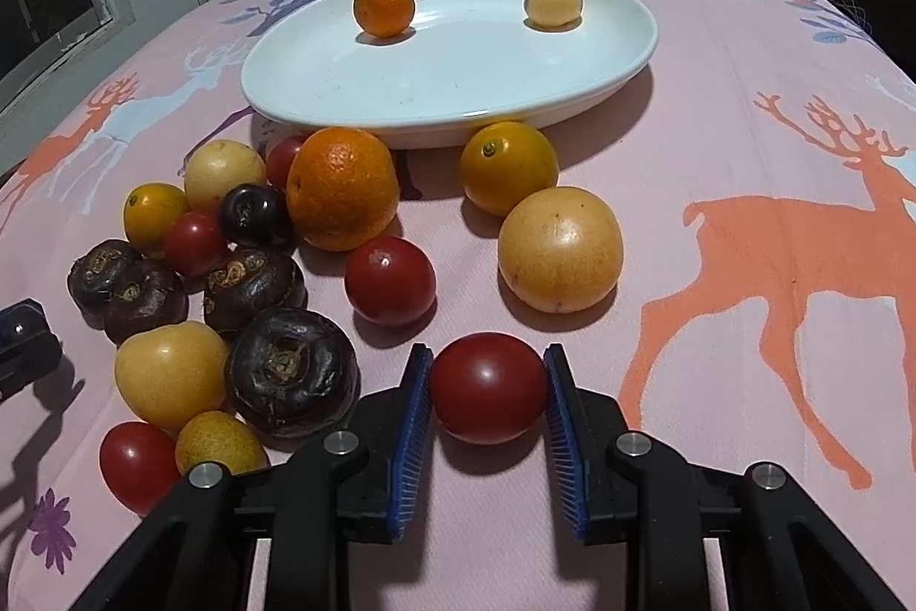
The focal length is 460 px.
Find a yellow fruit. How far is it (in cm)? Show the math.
Pixel: (508, 161)
Edges: (464, 190), (547, 139)
Size in the image = √((547 − 464)² + (190 − 139)²) = 97 px
Real size ≈ 3.6 cm
Depth = focal length × real size / size in the image = 460 × 3.6 / 97 = 17.1 cm
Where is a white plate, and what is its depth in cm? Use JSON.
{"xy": [467, 67], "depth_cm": 26.2}
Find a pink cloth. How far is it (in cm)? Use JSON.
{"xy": [487, 605], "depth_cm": 8.9}
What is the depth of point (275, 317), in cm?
13.0
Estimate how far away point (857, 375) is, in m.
0.12
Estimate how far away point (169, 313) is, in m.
0.14
